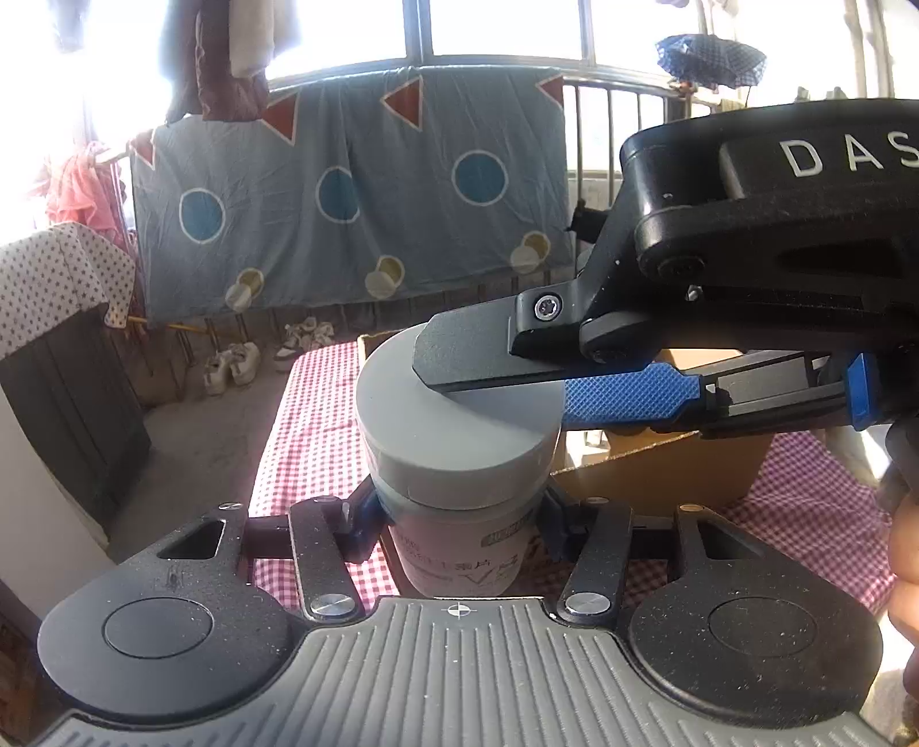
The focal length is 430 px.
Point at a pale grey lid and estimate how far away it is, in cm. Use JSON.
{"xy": [460, 450], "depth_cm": 8.4}
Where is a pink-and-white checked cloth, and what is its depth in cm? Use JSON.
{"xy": [802, 504], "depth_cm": 26.8}
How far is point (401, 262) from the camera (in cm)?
152.2
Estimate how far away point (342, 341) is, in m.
1.588
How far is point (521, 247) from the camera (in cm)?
156.8
